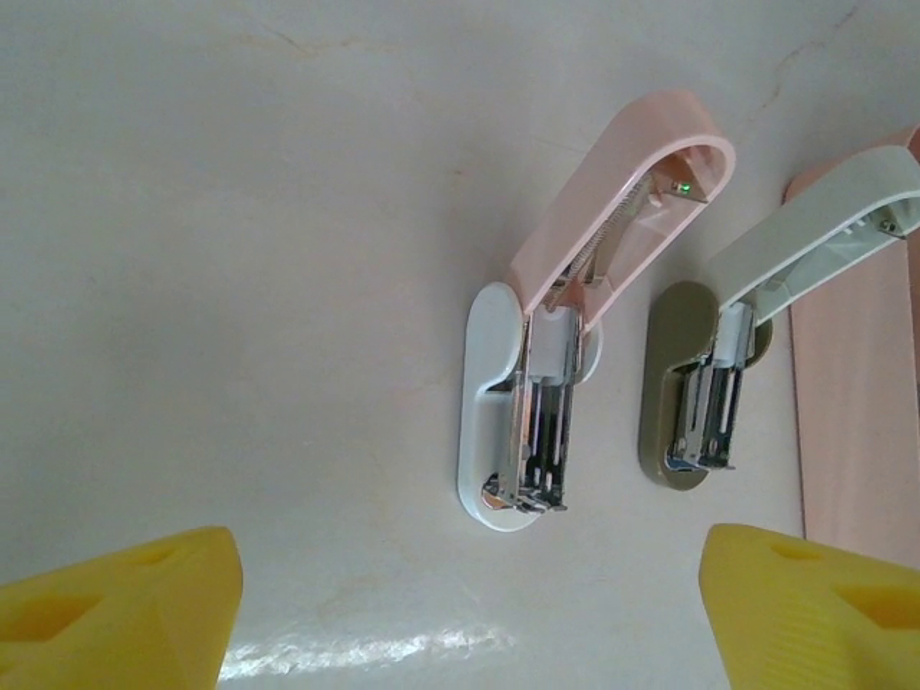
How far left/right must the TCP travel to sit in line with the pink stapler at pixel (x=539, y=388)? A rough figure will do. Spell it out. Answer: two centimetres to the right
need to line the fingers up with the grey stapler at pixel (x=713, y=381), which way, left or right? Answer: right
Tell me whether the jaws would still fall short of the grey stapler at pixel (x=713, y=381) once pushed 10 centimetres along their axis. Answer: no
